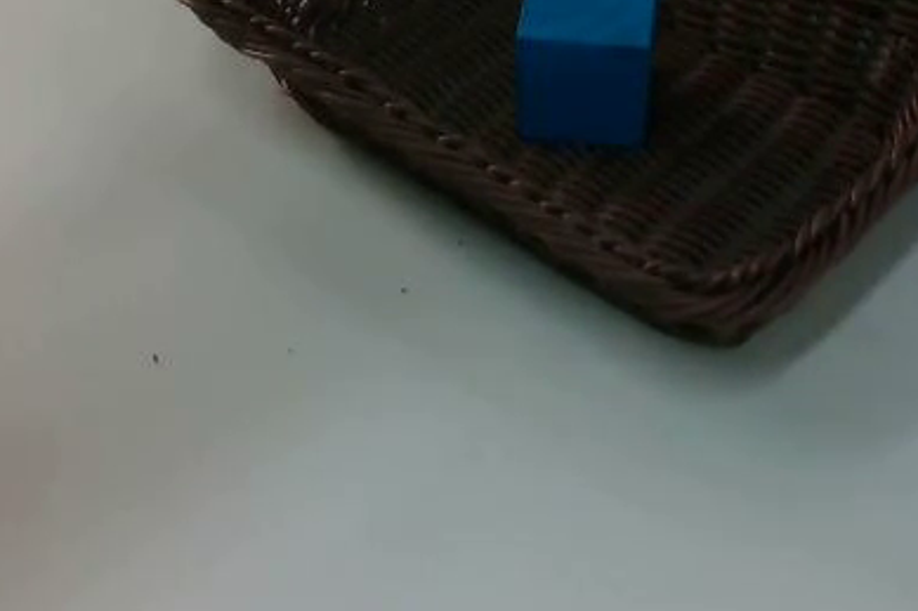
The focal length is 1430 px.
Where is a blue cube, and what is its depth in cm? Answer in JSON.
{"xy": [586, 36], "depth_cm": 52.4}
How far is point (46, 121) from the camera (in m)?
0.596
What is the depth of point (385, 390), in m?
0.498
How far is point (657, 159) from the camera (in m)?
0.553
